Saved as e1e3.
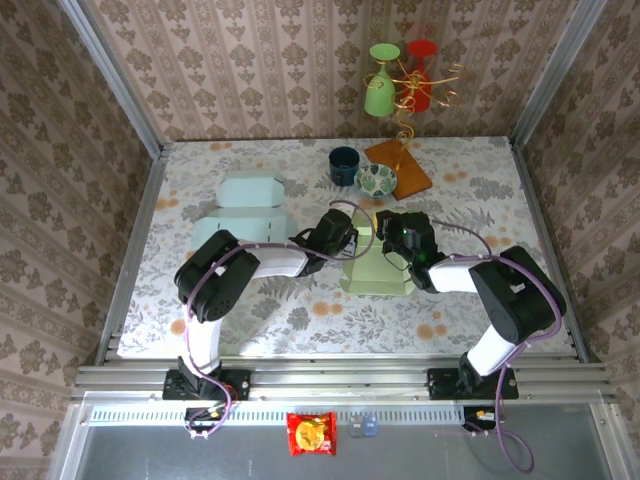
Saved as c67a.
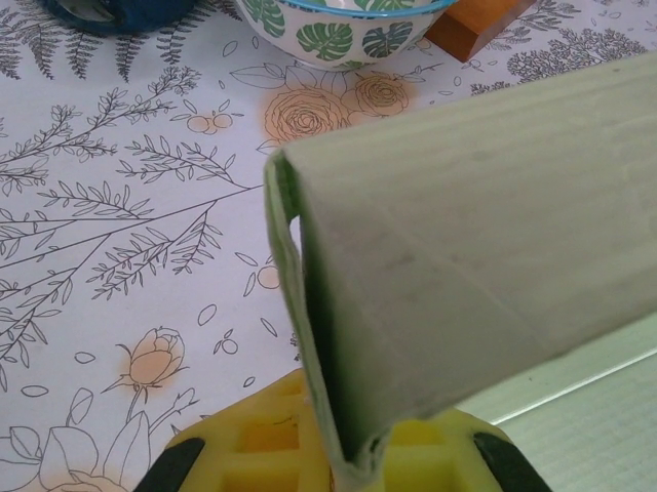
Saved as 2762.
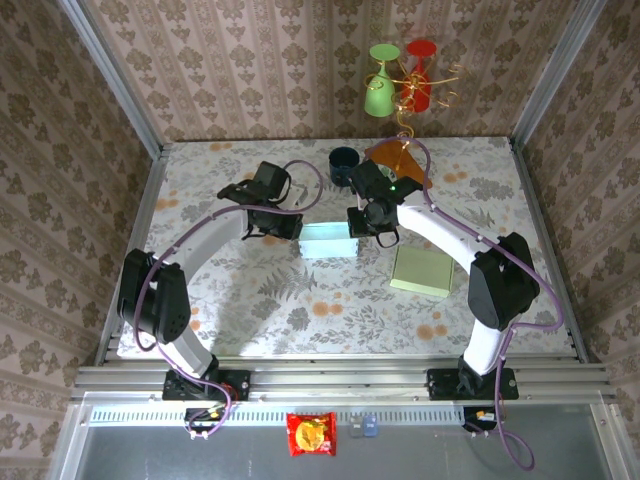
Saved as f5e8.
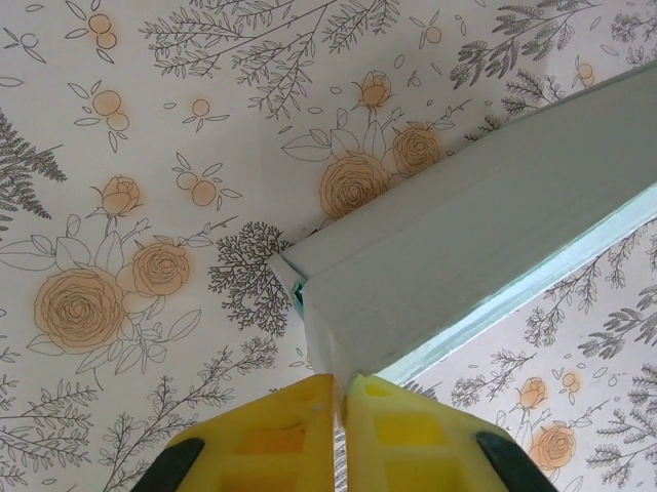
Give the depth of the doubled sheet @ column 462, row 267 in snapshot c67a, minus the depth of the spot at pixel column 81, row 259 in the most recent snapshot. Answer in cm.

-13.8 cm

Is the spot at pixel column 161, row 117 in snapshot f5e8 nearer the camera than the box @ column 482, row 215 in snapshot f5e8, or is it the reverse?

the box @ column 482, row 215 in snapshot f5e8

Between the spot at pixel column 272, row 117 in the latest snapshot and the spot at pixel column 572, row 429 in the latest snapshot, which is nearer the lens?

the spot at pixel column 272, row 117 in the latest snapshot

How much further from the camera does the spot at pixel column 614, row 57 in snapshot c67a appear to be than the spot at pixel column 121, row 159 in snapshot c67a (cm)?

approximately 7.8 cm

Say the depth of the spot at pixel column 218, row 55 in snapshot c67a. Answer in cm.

approximately 19.2 cm

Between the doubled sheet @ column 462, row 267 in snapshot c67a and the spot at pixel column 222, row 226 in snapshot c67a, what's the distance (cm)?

approximately 11.9 cm

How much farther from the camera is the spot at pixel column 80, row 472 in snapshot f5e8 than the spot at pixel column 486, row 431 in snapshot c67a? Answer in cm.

12.9 cm

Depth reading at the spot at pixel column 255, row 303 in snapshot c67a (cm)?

approximately 14.3 cm

